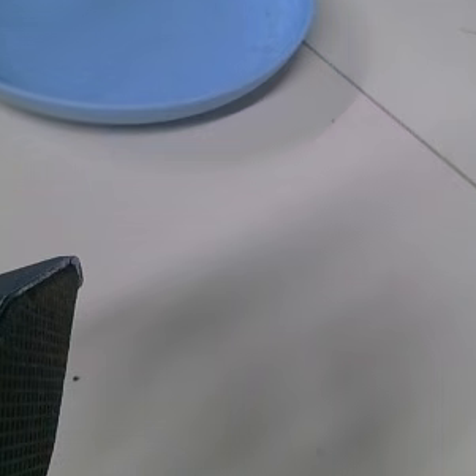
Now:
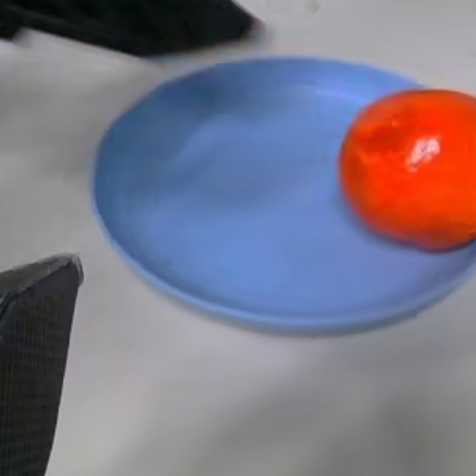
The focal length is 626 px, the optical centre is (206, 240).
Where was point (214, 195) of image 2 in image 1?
out of view
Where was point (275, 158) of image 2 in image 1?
out of view
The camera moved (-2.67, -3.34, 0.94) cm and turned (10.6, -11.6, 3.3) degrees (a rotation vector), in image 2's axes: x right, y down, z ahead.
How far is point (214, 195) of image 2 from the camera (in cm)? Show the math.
In image 1: out of view, so can't triangulate
Estimated depth ≈ 32.9 cm
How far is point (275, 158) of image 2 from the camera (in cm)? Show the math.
In image 1: out of view, so can't triangulate
Estimated depth ≈ 34.7 cm
